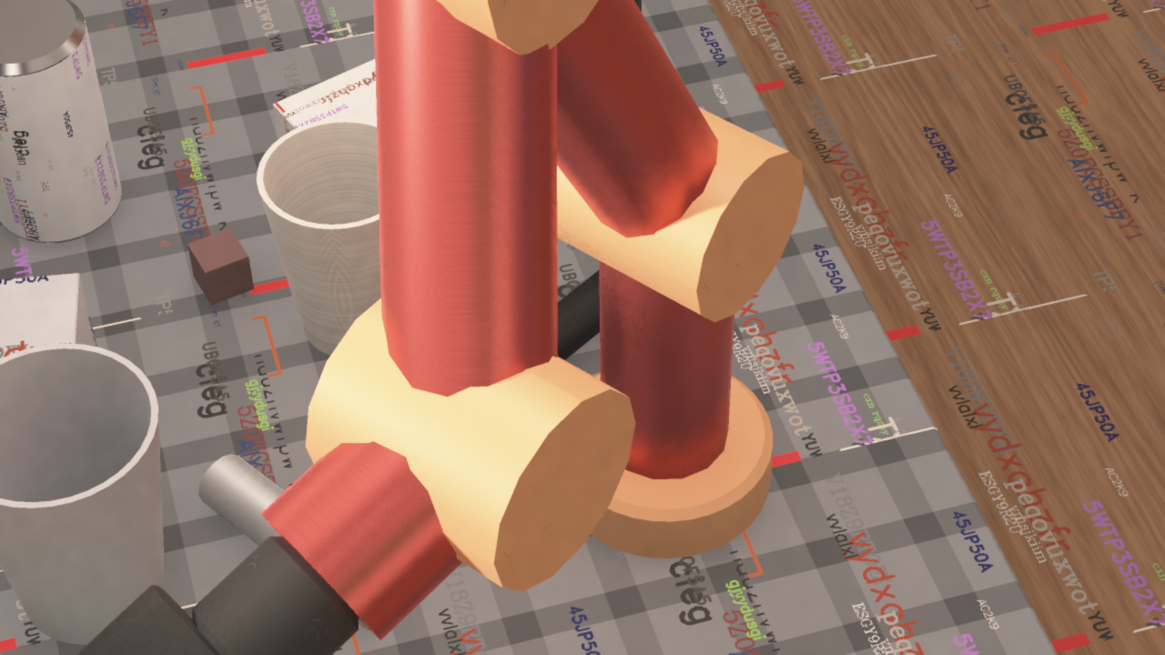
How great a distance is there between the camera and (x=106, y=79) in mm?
1295

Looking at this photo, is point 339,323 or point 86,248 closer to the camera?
point 339,323

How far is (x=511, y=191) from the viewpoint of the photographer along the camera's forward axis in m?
0.74

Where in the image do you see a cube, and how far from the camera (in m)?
(220, 267), 1.158 m

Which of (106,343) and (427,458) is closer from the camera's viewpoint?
(427,458)

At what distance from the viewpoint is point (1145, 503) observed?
6.202ft

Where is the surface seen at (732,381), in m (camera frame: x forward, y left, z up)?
(1.085, -0.071, -0.026)

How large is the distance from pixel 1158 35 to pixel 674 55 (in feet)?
3.73

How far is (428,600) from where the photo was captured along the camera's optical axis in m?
1.04

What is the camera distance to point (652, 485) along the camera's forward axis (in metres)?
1.04

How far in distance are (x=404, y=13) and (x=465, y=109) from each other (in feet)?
0.12

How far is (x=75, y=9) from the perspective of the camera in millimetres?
1146

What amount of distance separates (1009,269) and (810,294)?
3.101ft

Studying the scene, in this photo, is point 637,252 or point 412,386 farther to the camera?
point 637,252

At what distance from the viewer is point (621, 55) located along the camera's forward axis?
0.80m

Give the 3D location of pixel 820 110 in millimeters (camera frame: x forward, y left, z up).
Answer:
(2230, -231, 210)

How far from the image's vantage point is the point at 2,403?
1001 millimetres

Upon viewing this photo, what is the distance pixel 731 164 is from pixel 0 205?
45.7cm
